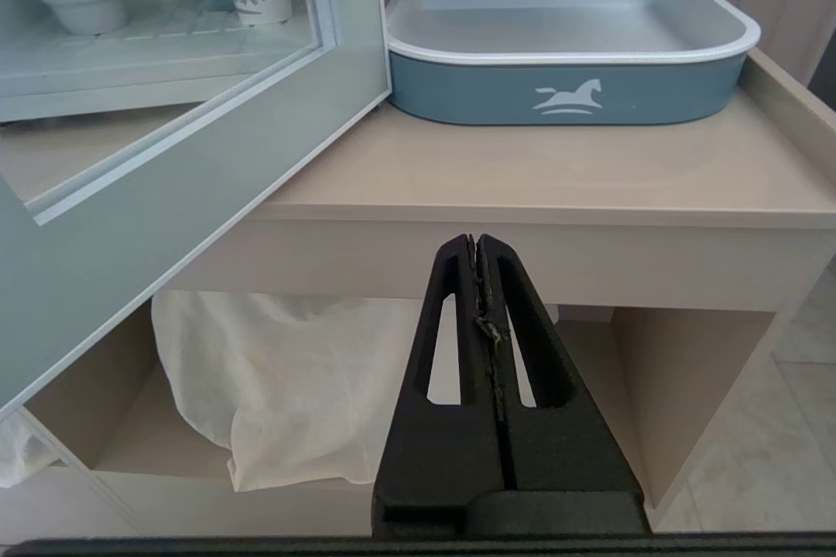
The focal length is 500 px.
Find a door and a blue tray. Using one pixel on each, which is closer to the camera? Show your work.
Door: at (90, 254), depth ≈ 23.3 cm
Blue tray: at (567, 69), depth ≈ 40.0 cm
Comparison: 23.3 < 40.0
Answer: door
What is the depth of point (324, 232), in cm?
38.0
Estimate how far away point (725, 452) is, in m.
1.135
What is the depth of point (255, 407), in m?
0.711
